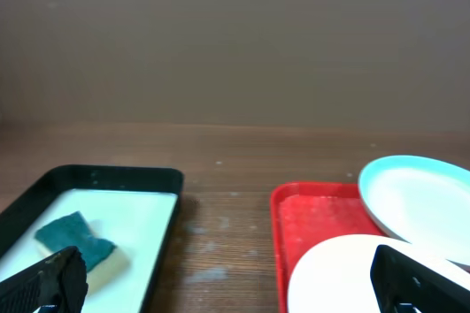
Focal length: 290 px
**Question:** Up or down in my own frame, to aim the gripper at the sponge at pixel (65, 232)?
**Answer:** Down

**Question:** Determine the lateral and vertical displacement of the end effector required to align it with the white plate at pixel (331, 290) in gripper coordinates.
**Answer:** Right 3.8 in; down 6.1 in

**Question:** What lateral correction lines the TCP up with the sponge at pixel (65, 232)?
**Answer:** Left 6.6 in

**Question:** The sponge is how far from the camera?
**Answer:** About 11.7 in

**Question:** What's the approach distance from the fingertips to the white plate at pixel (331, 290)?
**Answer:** About 4.6 in

